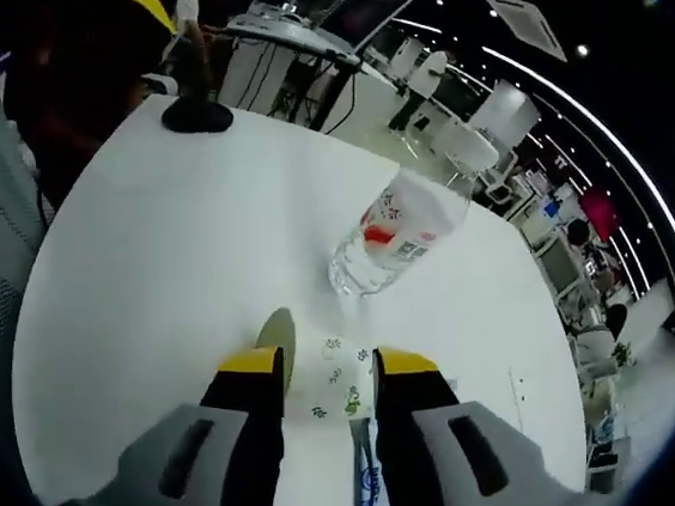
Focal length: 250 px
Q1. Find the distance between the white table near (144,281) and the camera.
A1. About 148 mm

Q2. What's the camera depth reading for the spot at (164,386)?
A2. About 118 mm

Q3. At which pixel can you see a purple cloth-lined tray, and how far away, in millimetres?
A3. I don't see the purple cloth-lined tray anywhere in the frame.

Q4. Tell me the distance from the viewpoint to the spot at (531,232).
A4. About 3824 mm

